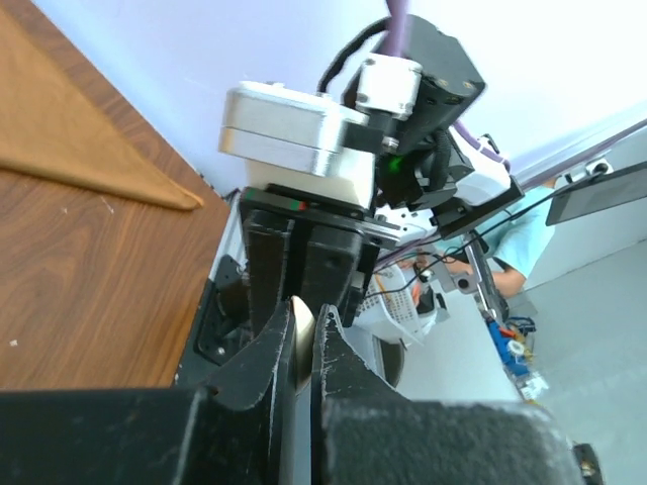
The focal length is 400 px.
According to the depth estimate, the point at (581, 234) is 227.6 cm from the camera.
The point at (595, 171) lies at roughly 70.6 cm from the camera.
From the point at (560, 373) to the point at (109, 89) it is 238.4 cm.
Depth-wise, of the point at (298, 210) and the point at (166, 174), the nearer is the point at (298, 210).
